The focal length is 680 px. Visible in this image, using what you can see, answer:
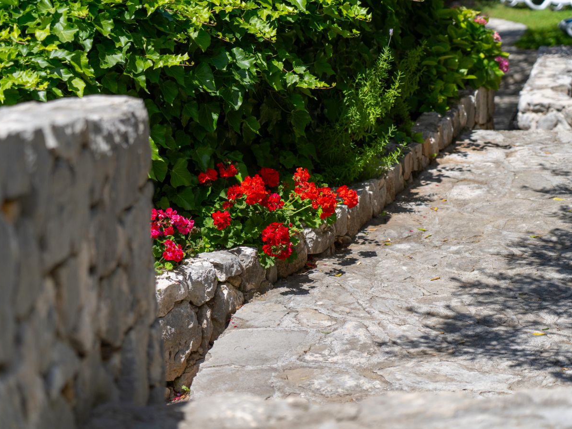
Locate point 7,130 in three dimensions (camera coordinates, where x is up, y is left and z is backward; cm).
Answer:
(18, 60, -146)

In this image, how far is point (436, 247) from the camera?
17.4ft

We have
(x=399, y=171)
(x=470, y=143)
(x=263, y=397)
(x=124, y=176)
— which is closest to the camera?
(x=124, y=176)

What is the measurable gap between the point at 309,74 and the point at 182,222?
1.59m

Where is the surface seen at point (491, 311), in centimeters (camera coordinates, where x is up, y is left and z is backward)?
(-60, -127, -421)

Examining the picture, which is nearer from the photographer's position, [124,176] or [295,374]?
[124,176]

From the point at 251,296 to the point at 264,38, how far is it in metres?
1.84

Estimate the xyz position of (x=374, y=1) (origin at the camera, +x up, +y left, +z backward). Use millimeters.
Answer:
(2063, -857, -6610)

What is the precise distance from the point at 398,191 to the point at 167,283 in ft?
10.9

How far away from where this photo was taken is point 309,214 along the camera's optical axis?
4.96 m

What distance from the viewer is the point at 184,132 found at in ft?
15.0

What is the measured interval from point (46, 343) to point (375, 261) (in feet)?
12.1

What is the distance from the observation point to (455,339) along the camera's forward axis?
391cm

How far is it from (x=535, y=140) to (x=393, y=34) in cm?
223

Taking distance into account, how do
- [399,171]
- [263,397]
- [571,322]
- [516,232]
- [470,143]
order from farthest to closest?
[470,143]
[399,171]
[516,232]
[571,322]
[263,397]

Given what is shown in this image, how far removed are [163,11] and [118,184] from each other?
257 cm

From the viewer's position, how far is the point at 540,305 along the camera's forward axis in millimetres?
4252

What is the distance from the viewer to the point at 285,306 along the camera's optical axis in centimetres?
442

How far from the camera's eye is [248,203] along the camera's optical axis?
449 centimetres

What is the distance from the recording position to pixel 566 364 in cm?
355

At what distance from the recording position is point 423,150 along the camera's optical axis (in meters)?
7.10

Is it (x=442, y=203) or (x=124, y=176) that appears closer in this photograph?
(x=124, y=176)

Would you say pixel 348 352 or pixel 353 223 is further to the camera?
pixel 353 223
